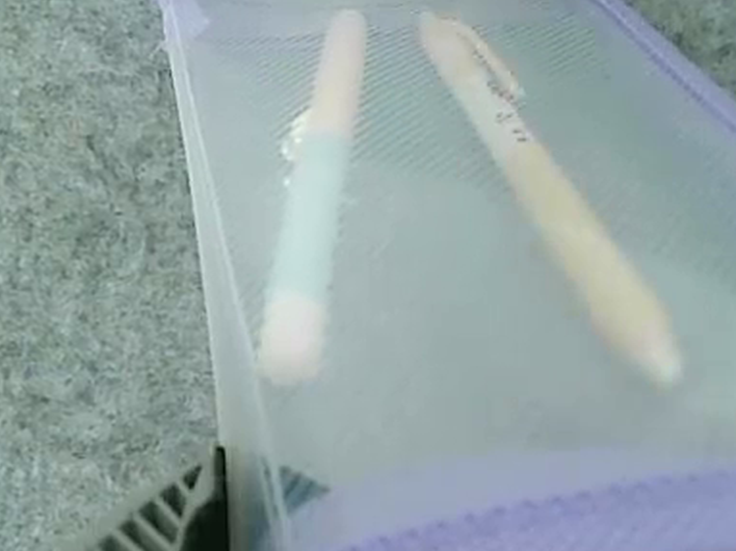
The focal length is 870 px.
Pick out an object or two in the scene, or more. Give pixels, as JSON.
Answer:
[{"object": "pouch", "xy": [496, 357]}]

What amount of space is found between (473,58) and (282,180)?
0.071 metres

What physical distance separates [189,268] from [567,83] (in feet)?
0.385

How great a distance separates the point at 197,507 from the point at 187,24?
0.557ft

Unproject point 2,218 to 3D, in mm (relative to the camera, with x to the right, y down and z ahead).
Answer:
(-106, -17, 247)

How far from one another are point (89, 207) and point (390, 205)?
0.100 metres

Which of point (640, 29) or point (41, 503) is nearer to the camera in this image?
point (41, 503)

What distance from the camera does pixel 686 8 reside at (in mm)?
281

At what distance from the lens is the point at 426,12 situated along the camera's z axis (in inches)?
9.88

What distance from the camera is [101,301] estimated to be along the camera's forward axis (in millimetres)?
251

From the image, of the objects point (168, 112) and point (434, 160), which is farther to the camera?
point (168, 112)

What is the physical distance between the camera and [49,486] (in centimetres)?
24.8

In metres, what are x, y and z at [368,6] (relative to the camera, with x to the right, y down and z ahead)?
(0.000, -0.074, 0.249)

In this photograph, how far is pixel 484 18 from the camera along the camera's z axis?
252mm

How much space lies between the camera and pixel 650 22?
279 millimetres

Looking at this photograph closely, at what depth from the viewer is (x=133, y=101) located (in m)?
0.254

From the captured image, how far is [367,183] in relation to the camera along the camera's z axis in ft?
0.672

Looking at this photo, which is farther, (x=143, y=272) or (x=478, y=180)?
(x=143, y=272)
